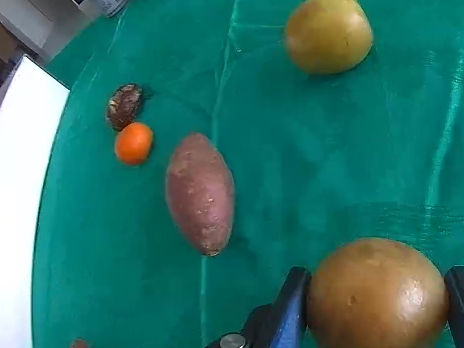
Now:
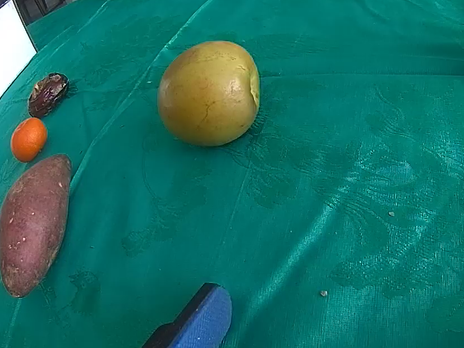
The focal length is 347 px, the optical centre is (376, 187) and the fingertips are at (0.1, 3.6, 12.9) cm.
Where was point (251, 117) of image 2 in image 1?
[371, 39]
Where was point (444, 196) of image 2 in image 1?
out of view
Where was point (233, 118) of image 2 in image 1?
[363, 42]
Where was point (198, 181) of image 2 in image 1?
[345, 99]
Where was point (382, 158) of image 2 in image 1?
out of view
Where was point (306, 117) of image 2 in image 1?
[400, 32]
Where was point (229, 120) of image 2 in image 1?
[361, 44]
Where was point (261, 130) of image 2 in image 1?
[374, 50]
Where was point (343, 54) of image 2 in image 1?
out of view
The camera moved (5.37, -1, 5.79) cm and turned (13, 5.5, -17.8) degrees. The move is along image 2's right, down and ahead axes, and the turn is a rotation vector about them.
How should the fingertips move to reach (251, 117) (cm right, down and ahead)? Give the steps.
Same point in image 1: (371, 39)
Lens distortion: too large to triangulate
Depth by eye ≈ 14.7 cm
Right of the camera ≈ -5.6 cm
Down from the camera ≈ -3.2 cm
From the fingertips = (right, down, depth) - fingertips = (-5.6, -3.2, 14.7) - (0.1, 3.6, 12.9) = (-5.7, -6.8, 1.8) cm
Would closing now pinch that exact spot? no
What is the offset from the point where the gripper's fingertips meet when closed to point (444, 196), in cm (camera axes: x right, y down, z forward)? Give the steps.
Same point in image 1: out of view, so can't triangulate
Depth by eye ≈ 13.8 cm
Right of the camera = (x - centre x) × depth / focal length = (444 - 376) × 13.8 / 347 = 2.7 cm
Down from the camera = (y - centre y) × depth / focal length = (196 - 187) × 13.8 / 347 = 0.4 cm
From the fingertips = (right, down, depth) - fingertips = (2.7, 0.4, 13.8) - (0.1, 3.6, 12.9) = (2.6, -3.2, 0.9) cm
Would closing now pinch that exact spot? no
